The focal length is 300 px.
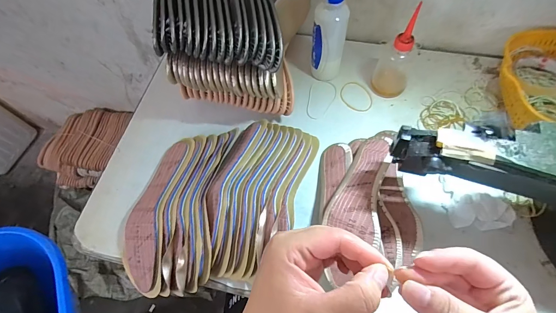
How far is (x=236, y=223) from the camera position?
0.421 meters

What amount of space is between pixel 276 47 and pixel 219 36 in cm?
7.3

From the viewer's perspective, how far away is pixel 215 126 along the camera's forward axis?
0.559 m

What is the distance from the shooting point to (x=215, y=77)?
0.452 meters

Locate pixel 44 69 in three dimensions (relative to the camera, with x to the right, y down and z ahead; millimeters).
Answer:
(-752, -281, 982)

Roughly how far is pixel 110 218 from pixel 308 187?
1.097 ft

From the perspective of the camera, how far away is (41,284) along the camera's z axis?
0.563 meters

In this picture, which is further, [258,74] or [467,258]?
[258,74]

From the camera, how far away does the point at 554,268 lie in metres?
0.425

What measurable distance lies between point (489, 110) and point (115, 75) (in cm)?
97.2

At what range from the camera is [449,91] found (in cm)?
56.1

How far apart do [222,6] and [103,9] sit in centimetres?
46.6

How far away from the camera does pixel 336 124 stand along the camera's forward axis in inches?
21.74

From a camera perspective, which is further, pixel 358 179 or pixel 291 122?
pixel 291 122

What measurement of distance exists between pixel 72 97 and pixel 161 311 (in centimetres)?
86.8

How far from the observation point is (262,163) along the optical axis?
0.477 meters

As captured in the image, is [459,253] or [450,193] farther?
[450,193]

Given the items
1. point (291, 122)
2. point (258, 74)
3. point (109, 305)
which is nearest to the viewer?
point (258, 74)

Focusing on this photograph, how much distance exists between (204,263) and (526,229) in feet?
1.552

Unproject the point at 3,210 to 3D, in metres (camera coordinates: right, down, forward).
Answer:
(-1.200, 0.237, 1.331)

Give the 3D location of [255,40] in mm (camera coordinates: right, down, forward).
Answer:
(-28, -150, 392)

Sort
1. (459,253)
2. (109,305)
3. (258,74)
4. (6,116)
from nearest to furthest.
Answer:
(459,253) < (258,74) < (109,305) < (6,116)

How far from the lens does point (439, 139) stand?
1.071 feet
